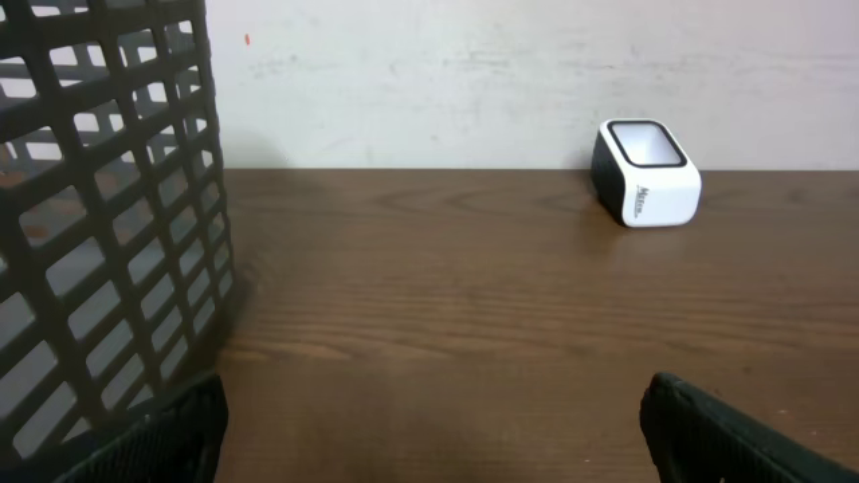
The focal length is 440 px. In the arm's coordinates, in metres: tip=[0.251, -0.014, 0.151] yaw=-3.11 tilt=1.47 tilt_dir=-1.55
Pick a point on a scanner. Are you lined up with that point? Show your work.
Scanner: pixel (648, 191)
Going straight down, the gripper lands: below the picture
Error right in the picture ≈ 0.228 m
Error up in the picture ≈ 0.346 m
Picture right, in the arm's axes = (cos(yaw), sin(yaw)) = (cos(-3.11), sin(-3.11)) = (-1.000, -0.032)
Picture up, in the arm's axes = (-sin(yaw), cos(yaw)) = (0.032, -1.000)
Move = error right × picture right + error up × picture up = 0.228 × (-1.000, -0.032) + 0.346 × (0.032, -1.000) = (-0.217, -0.353) m
Goal = tip + move = (0.251, -0.014) + (-0.217, -0.353) = (0.034, -0.367) m
Length of the move = √((-0.217)² + (-0.353)²) = 0.414 m
Lined up (within 0.02 m)? 0.414 ≥ 0.02, so no
